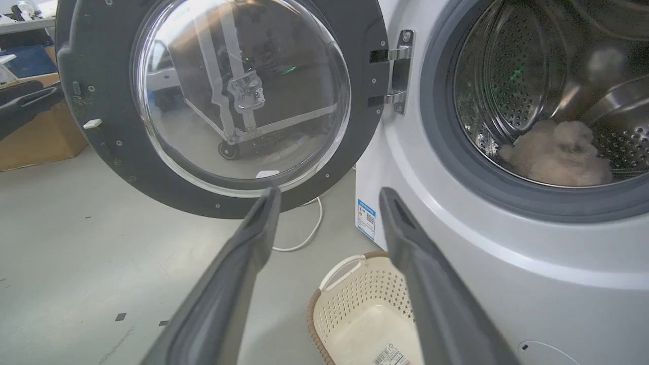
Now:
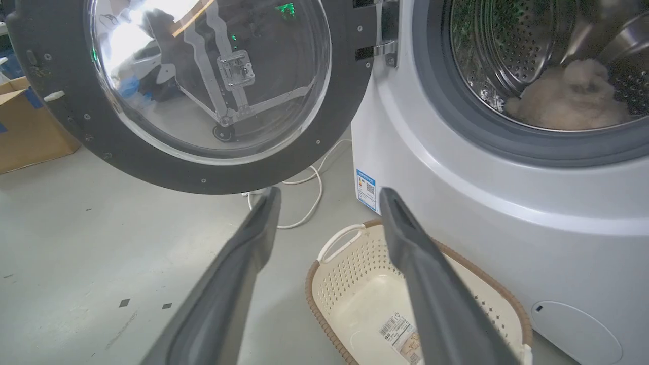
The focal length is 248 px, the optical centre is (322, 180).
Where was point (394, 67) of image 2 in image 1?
[401, 113]
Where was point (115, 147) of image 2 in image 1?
[141, 171]
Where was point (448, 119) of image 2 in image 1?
[448, 166]
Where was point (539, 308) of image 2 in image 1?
[525, 347]
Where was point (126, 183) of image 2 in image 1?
[127, 193]
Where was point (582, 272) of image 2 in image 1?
[565, 316]
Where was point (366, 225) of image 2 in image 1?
[366, 256]
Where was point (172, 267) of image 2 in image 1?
[171, 284]
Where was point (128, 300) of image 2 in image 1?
[124, 314]
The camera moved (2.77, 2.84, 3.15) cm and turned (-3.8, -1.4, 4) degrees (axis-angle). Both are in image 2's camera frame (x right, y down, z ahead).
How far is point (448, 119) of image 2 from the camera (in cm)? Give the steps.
In image 1: (448, 166)
Lens distortion: small
Corrected for the turn = (448, 166) rotated by (3.8, 1.4, -4) degrees = (455, 140)
Disparity in y = 140 - 119 = 21 px
Pixels from centre = 140 - 180 = -40 px
Depth = (focal length * move down - pixels from centre * move ahead) / disparity = (248 * 2.84 - (-40) * 3.15) / 21 = (704.32 - (-126)) / 21 = 830.32 / 21 = 39.5 cm
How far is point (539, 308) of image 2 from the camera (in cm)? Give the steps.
In image 1: (525, 347)
Lens distortion: too large to triangulate
Depth: about 38.6 cm
